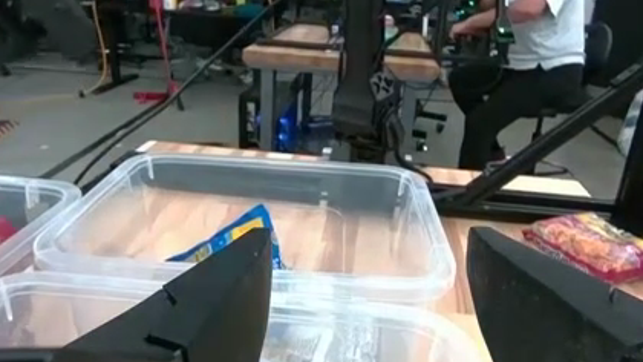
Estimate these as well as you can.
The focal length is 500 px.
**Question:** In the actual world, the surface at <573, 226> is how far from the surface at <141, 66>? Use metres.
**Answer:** 4.542 metres

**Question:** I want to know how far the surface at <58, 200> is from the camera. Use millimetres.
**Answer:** 373 millimetres

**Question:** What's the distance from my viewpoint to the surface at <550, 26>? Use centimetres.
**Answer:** 217.9 centimetres

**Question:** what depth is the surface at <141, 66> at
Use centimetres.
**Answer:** 455.3 centimetres

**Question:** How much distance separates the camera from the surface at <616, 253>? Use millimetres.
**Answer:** 569 millimetres

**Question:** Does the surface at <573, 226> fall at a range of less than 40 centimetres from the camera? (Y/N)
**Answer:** N

